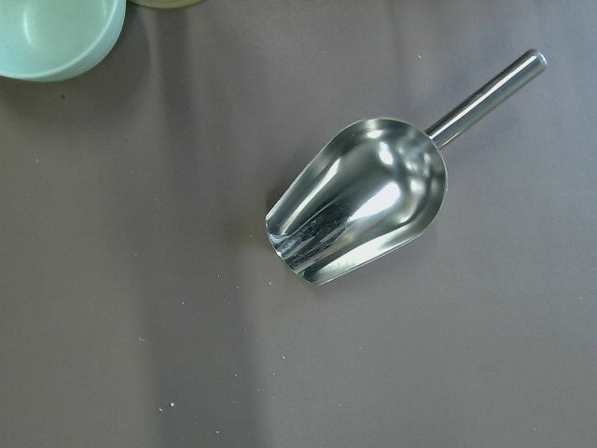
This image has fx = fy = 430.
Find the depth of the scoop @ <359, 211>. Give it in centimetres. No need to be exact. 33 cm
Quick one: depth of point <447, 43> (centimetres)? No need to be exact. 36 cm
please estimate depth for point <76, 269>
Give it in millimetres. 365 mm
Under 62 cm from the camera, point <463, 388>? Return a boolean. true
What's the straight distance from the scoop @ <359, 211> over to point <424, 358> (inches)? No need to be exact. 5 in
